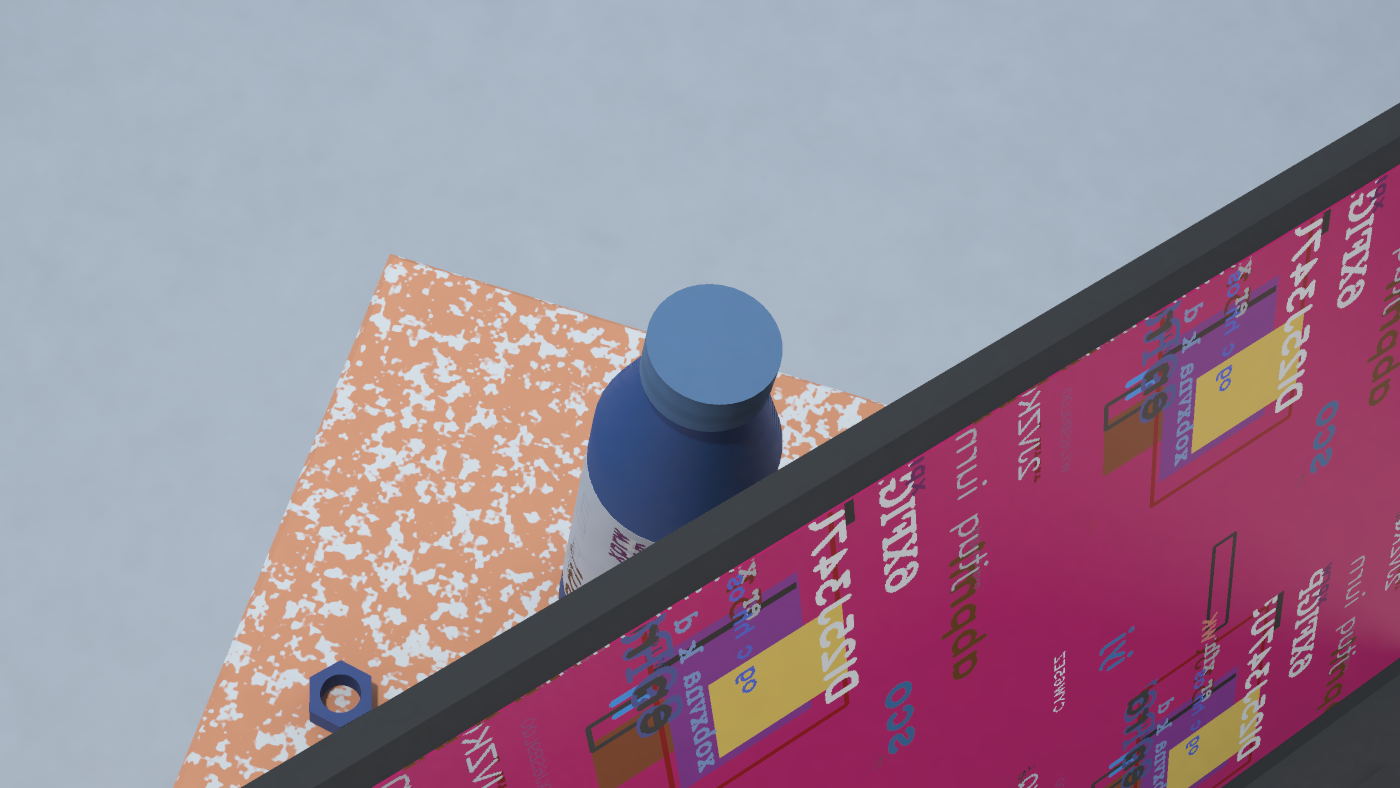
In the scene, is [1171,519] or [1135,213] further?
[1135,213]

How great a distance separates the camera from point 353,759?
35.7cm

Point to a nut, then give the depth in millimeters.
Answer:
(333, 679), 564 millimeters

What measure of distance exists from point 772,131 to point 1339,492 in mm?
1341

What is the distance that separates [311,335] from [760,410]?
1.25 meters

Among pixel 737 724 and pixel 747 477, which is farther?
pixel 747 477

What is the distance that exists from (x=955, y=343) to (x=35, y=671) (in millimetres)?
759

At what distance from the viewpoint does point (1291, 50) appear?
1.95 m

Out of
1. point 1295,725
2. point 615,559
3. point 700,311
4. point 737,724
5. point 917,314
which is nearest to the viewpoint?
point 737,724

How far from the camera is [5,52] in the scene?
5.791 feet

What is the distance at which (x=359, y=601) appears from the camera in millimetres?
581

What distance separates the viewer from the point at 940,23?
75.31 inches

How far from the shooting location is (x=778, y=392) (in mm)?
629

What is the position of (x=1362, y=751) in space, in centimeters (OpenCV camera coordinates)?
(18.1, 9.8, 58.8)

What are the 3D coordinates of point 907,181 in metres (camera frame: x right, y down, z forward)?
(0.177, -0.181, 1.828)

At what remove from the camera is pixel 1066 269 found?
5.932ft

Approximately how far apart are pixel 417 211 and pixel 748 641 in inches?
54.26

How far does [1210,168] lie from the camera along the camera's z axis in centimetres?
187.8
